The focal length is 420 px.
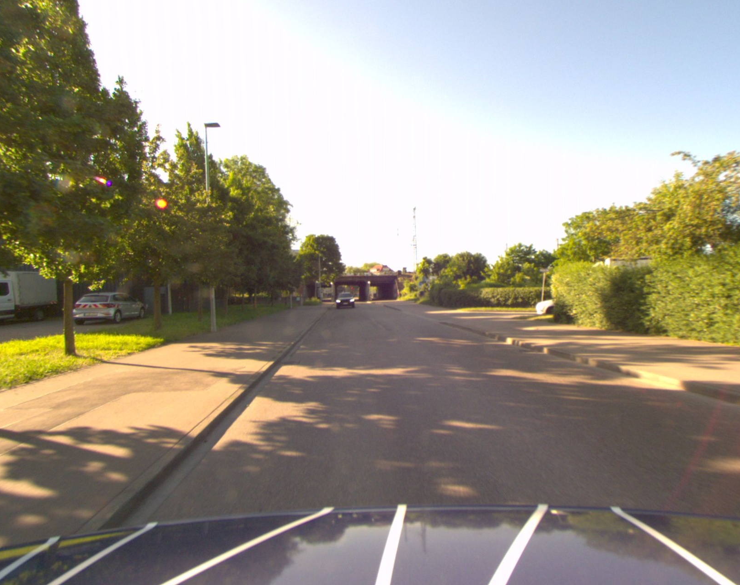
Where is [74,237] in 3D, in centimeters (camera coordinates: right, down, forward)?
(-406, -76, 617)

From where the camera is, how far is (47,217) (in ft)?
19.6

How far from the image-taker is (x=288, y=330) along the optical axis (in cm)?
1927

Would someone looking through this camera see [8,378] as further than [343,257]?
No

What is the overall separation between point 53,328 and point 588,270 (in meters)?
22.4

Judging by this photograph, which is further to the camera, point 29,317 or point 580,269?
point 29,317

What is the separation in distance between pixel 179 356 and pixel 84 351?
8.42ft

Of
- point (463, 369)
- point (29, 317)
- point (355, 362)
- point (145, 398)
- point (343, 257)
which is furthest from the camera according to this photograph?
point (343, 257)

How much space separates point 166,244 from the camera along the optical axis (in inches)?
528

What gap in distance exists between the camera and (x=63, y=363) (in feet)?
34.0

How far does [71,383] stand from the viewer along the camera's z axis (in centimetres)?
852

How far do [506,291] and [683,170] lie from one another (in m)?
16.1

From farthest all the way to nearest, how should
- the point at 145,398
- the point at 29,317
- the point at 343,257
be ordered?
the point at 343,257 → the point at 29,317 → the point at 145,398

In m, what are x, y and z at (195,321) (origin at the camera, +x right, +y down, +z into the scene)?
(-8.64, 1.47, 21.79)

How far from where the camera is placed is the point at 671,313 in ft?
34.2

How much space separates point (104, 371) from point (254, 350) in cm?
387

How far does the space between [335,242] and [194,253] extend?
60.9 meters

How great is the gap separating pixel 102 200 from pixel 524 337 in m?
10.5

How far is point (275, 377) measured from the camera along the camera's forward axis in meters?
9.06

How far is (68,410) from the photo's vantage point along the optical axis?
6.46m

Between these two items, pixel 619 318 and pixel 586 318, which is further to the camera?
pixel 586 318

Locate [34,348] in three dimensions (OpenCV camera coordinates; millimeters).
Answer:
(-9056, 1540, 12154)

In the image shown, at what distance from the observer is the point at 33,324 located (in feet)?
72.8
